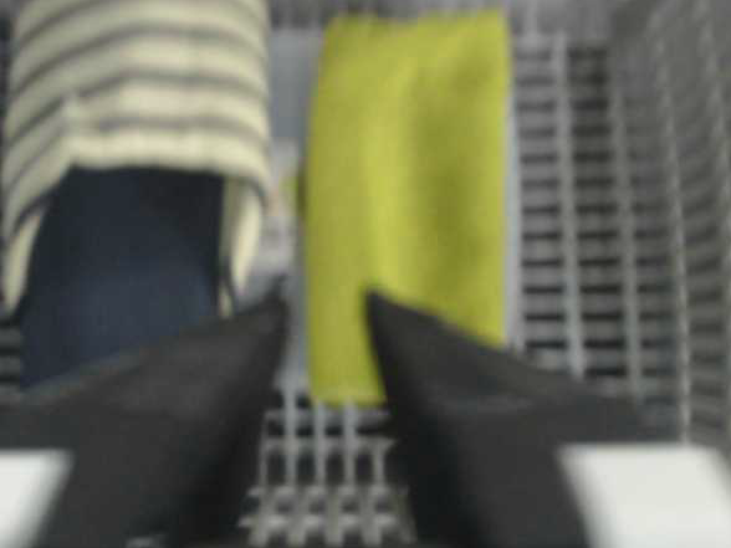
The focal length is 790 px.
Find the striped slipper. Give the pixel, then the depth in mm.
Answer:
(136, 141), 276 mm

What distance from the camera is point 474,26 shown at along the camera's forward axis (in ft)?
0.974

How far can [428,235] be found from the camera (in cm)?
30.4

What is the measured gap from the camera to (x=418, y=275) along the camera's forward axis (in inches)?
11.93

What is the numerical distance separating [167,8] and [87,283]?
109mm

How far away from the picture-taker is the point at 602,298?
1.381 ft

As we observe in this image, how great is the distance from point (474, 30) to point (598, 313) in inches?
7.57

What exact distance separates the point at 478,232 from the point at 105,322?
0.146 metres

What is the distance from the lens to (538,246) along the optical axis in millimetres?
426

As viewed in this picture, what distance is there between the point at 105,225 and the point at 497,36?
167 millimetres

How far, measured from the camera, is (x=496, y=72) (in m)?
0.294

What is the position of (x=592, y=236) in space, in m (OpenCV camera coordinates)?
(0.122, -0.020, 0.430)

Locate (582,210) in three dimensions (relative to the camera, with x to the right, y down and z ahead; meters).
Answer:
(0.118, -0.034, 0.433)

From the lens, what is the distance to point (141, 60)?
0.279 m

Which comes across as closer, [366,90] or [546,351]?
[366,90]

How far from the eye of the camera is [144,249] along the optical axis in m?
0.308

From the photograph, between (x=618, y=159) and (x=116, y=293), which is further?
(x=618, y=159)

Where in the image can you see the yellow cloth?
[408, 178]

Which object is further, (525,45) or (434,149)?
(525,45)
